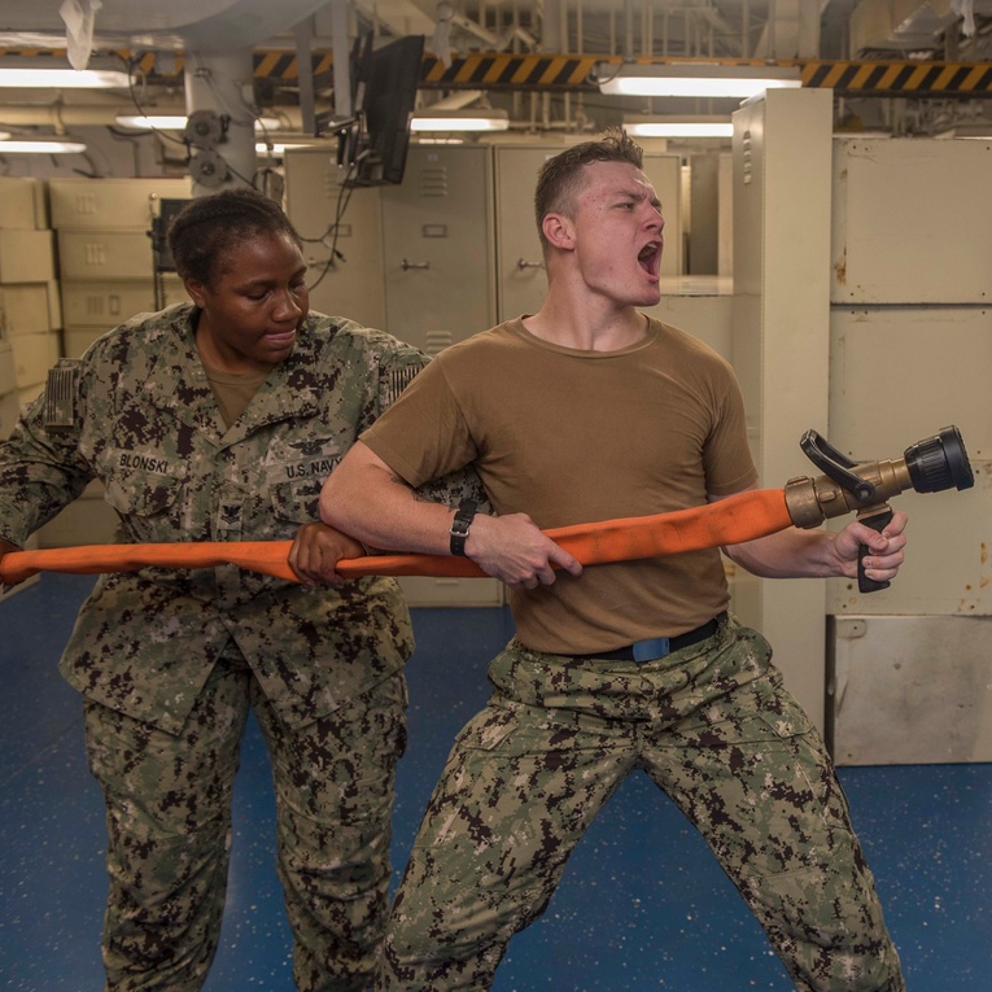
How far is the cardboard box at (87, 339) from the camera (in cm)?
797.3
